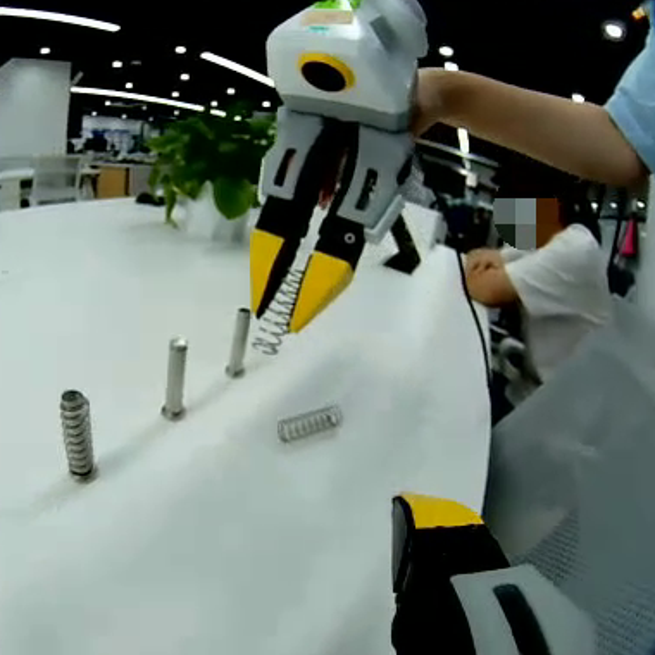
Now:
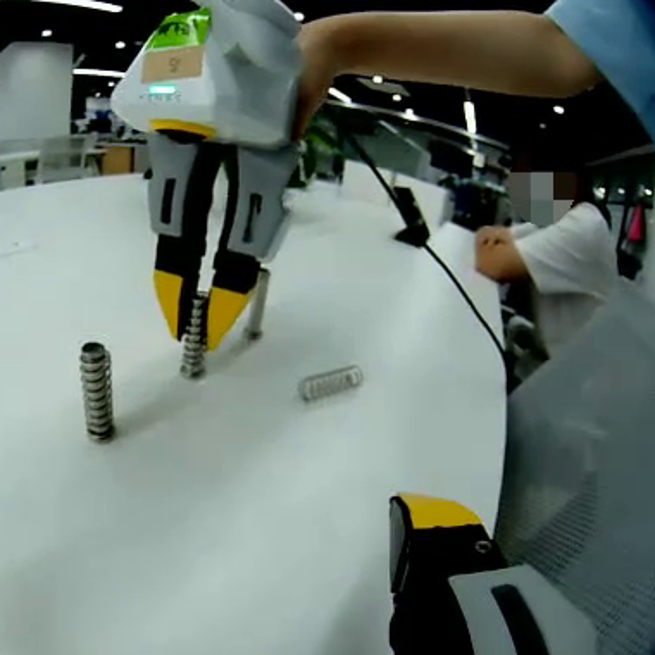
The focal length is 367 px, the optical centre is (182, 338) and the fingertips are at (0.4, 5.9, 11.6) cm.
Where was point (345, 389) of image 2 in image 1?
[324, 430]
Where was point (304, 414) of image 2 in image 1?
[283, 455]
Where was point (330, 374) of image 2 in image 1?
[308, 416]
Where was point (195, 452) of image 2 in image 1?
[172, 494]
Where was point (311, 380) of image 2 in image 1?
[289, 421]
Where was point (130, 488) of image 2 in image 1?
[114, 524]
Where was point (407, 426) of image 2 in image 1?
[386, 465]
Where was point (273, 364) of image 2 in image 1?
[253, 403]
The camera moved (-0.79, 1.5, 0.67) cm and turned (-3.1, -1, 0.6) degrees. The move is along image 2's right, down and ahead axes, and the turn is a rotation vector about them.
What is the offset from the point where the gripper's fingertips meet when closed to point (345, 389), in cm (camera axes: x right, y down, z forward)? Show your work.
Same point in image 1: (324, 430)
Lens distortion: too large to triangulate
Depth ≈ 25.3 cm
Right of the camera ≈ 12.1 cm
Down from the camera ≈ 3.8 cm
Offset = (right, down, depth) - fingertips = (12.1, 3.8, 25.3) - (0.4, 5.9, 11.6) = (11.7, -2.1, 13.7) cm
Would closing now pinch that exact spot? no
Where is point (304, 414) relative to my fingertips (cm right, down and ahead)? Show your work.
Same point in image 1: (283, 455)
Lens distortion: too large to triangulate
Depth ≈ 22.9 cm
Right of the camera ≈ 8.0 cm
Down from the camera ≈ 5.0 cm
Offset = (right, down, depth) - fingertips = (8.0, 5.0, 22.9) - (0.4, 5.9, 11.6) = (7.6, -0.9, 11.3) cm
Would closing now pinch that exact spot? no
